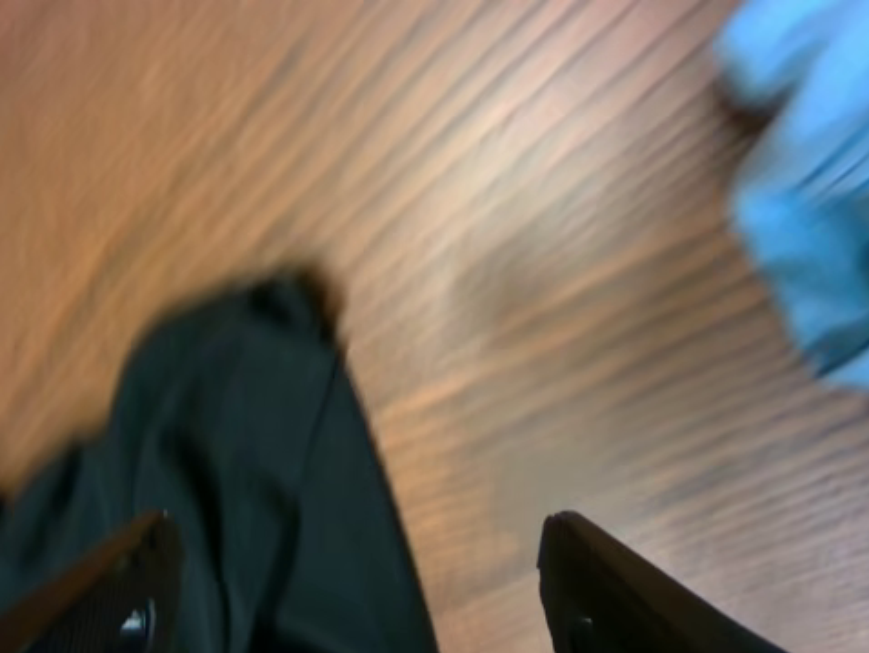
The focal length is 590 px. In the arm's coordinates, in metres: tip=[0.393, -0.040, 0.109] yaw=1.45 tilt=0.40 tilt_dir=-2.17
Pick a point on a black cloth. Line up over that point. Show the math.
Black cloth: pixel (231, 448)
Going straight down, the gripper lands at: (481, 349)
Offset right in the picture ≈ -0.101 m
Offset up in the picture ≈ -0.054 m
Picture right, in the arm's axes = (cos(yaw), sin(yaw)) = (cos(1.45), sin(1.45)) = (0.121, 0.993)
Picture up, in the arm's axes = (-sin(yaw), cos(yaw)) = (-0.993, 0.121)
Move = offset right × picture right + offset up × picture up = -0.101 × (0.121, 0.993) + (-0.054) × (-0.993, 0.121) = (0.041, -0.107) m
Target = tip + move = (0.393, -0.040) + (0.041, -0.107) = (0.434, -0.147) m
Distance to move = √(0.041² + (-0.107)²) = 0.115 m
Lined up to begin with (within 0.02 m)? 0.115 ≥ 0.02, so no
